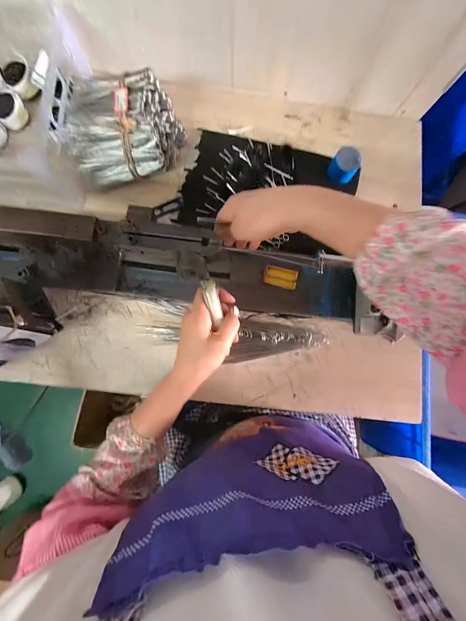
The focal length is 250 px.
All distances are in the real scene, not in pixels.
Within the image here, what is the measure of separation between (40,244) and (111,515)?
366 millimetres

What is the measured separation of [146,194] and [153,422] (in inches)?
15.30

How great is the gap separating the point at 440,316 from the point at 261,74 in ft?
1.741

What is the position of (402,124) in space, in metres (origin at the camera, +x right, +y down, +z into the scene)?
(0.353, -0.387, 0.514)

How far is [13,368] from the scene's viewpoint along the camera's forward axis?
38.5 cm

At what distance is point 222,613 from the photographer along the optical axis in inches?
5.63

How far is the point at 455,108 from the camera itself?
0.927 metres

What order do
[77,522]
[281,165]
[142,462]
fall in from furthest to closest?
[281,165]
[142,462]
[77,522]

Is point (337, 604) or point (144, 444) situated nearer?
point (337, 604)

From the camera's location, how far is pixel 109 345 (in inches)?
16.47

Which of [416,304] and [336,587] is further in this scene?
[416,304]

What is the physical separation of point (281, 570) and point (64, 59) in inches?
27.07

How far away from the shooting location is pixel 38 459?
104.4 centimetres

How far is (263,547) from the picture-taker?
0.543 feet

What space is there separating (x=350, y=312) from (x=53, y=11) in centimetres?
63.0

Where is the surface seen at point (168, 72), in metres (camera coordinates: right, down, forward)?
(-0.120, -0.443, 0.461)

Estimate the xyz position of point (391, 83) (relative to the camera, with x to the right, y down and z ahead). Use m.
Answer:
(0.286, -0.410, 0.448)

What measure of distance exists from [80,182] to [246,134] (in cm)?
32.0

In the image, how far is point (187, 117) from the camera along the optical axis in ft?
1.629

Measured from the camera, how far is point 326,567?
5.96 inches

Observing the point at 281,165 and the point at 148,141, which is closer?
the point at 148,141

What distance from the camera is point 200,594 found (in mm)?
153

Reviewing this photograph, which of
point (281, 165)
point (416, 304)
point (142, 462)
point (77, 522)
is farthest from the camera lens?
point (281, 165)
